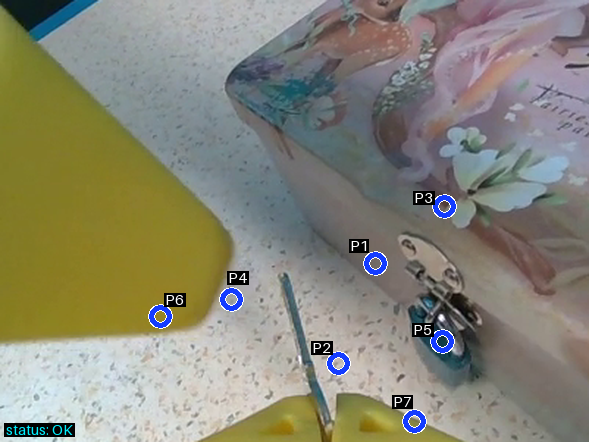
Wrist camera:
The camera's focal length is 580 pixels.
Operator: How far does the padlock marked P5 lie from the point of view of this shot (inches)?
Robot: 6.9 inches
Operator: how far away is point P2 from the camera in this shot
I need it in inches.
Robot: 8.9 inches
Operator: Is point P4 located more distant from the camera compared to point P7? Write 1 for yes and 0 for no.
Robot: 1
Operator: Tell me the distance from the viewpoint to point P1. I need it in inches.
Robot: 8.4 inches
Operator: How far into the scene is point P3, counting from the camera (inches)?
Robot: 5.7 inches
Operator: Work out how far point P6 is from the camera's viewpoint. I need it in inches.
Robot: 2.5 inches
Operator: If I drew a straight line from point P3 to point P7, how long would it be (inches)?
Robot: 3.0 inches
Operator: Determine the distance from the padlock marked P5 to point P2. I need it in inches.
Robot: 2.4 inches
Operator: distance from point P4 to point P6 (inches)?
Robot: 8.2 inches
